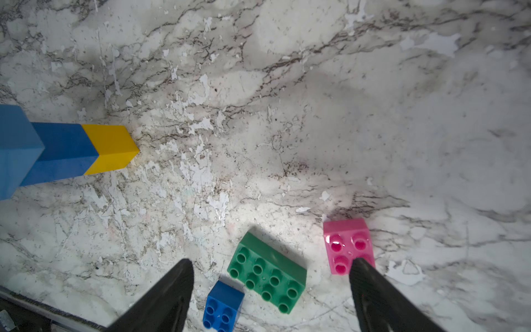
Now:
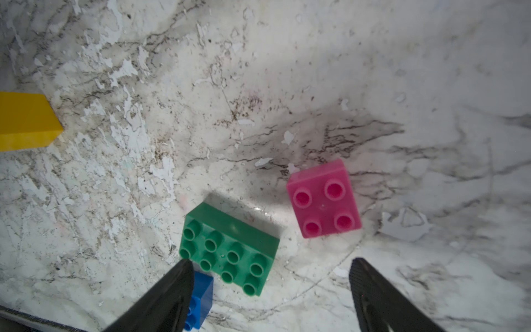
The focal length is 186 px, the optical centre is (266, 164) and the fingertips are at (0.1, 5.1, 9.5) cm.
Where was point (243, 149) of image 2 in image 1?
[288, 197]
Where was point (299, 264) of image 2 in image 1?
[320, 292]
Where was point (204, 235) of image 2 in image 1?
[251, 260]
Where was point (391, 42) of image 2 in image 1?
[405, 147]
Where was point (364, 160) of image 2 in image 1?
[379, 221]
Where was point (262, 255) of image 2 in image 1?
[296, 282]
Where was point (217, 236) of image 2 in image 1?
[262, 262]
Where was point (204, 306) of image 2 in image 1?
[236, 318]
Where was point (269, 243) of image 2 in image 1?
[301, 272]
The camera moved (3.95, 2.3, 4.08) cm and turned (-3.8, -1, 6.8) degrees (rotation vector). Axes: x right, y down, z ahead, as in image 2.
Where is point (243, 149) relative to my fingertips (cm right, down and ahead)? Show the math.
Same point in image 1: (288, 197)
Lens distortion: small
Without the rotation = (288, 197) rotated by (3.8, 1, -6.8) degrees = (294, 181)
Disparity in x = 294 - 243 = 51 px
Pixels from centre = 294 - 266 = 28 px
Depth = (focal length · move right - pixels from centre · move ahead) / disparity = (186 · 3.95 - 28 · 4.08) / 51 = (734.7 - 114.24) / 51 = 620.46 / 51 = 12.2 cm
Right of the camera = (x - centre x) · depth / focal length = (243 - 266) · 12.2 / 186 = -1.5 cm
Down from the camera = (y - centre y) · depth / focal length = (149 - 164) · 12.2 / 186 = -1.0 cm
From the fingertips = (right, down, depth) - fingertips = (-1.5, -1.0, 12.2) - (0.1, 5.1, 9.5) = (-1.6, -6.1, 2.7) cm
Between the fingers? no
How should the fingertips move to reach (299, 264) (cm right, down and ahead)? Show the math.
Same point in image 1: (320, 292)
Lens distortion: small
Without the rotation = (320, 292) rotated by (3.8, 1, -6.8) degrees = (335, 268)
Disparity in x = 335 - 299 = 36 px
Pixels from centre = 335 - 266 = 69 px
Depth = (focal length · move right - pixels from centre · move ahead) / disparity = (186 · 3.95 - 69 · 4.08) / 36 = (734.7 - 281.52) / 36 = 453.18 / 36 = 12.6 cm
Right of the camera ≈ 2.2 cm
Down from the camera ≈ 6.3 cm
From the fingertips = (right, down, depth) - fingertips = (2.2, 6.3, 12.6) - (0.1, 5.1, 9.5) = (2.1, 1.2, 3.1) cm
Between the fingers? no
